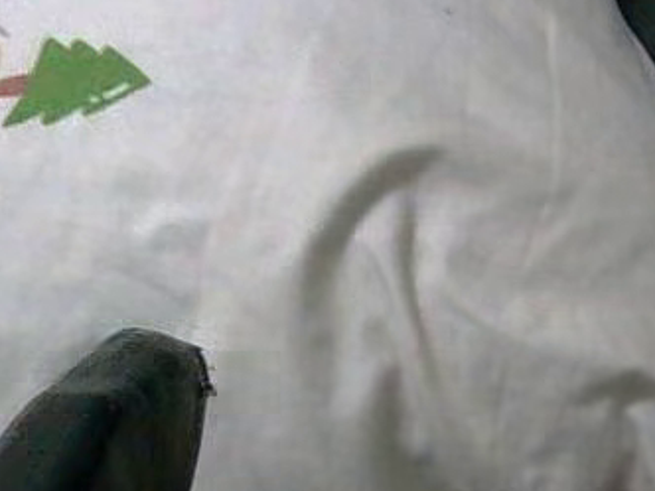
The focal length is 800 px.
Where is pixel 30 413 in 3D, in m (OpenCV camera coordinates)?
(-0.027, 0.016, 0.076)

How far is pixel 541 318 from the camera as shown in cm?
25.8

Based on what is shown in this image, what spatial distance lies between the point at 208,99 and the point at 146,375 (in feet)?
0.657

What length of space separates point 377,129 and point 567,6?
0.123m

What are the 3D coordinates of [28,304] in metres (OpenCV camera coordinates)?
(-0.090, 0.018, 0.253)

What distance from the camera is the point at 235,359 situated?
0.819ft

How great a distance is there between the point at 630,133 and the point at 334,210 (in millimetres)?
126

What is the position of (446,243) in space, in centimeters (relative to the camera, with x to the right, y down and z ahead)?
(3.9, 0.0, 25.8)

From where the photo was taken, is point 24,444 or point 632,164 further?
point 632,164

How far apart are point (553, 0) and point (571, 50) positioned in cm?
2.9

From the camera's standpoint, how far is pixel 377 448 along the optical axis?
0.253m

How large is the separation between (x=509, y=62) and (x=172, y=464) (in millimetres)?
244

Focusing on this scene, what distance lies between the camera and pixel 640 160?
0.294m

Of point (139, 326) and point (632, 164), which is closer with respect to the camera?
point (139, 326)

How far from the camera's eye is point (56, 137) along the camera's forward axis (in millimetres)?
273

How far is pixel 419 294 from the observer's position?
0.833 ft

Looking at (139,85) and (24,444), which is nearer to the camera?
(24,444)

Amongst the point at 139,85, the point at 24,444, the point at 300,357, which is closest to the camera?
the point at 24,444

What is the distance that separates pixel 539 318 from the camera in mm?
258

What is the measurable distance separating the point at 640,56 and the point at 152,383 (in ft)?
1.079

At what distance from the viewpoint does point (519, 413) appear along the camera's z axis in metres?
0.256

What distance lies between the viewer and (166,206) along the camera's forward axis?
259mm

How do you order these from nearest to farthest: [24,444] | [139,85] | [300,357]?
[24,444], [300,357], [139,85]
